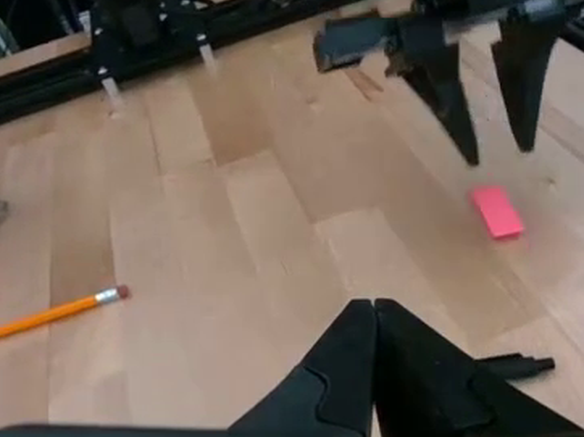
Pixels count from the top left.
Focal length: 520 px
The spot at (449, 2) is 5.0in above the table.
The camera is 10.2in above the table.
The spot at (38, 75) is 0.6in above the table.
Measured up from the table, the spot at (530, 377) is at 0.0in.
